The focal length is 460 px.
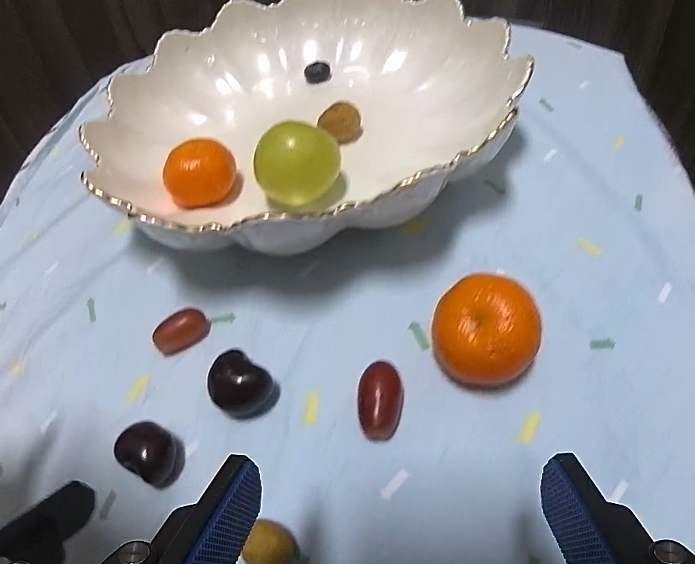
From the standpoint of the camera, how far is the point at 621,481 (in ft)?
0.514

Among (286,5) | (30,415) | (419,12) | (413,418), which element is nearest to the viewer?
(413,418)

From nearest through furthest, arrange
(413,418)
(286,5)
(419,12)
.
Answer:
(413,418)
(419,12)
(286,5)

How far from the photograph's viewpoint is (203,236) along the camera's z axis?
20.3cm

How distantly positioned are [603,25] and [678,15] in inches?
4.66

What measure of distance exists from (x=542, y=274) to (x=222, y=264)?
0.176 metres

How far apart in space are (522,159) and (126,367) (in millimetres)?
269

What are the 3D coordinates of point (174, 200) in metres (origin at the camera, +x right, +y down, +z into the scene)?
(-0.110, -0.053, 0.273)

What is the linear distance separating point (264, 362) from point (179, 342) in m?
0.048

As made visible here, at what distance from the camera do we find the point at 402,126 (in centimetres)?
30.5

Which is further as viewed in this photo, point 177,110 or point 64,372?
point 177,110

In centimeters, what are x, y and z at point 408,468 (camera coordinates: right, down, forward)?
(2.5, 7.7, 17.8)

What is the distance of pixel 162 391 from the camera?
0.707ft

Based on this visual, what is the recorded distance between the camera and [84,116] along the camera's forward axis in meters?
0.394

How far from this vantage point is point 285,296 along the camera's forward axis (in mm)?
239

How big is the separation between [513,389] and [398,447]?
0.058 metres

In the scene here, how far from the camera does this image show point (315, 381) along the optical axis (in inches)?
8.19

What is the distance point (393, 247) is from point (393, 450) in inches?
4.34

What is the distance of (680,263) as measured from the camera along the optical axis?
0.696 feet

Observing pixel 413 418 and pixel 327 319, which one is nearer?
pixel 413 418

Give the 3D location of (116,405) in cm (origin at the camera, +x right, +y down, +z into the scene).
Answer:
(-12.3, 6.1, 21.3)

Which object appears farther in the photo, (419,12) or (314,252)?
(419,12)

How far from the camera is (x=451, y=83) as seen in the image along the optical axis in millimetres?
303
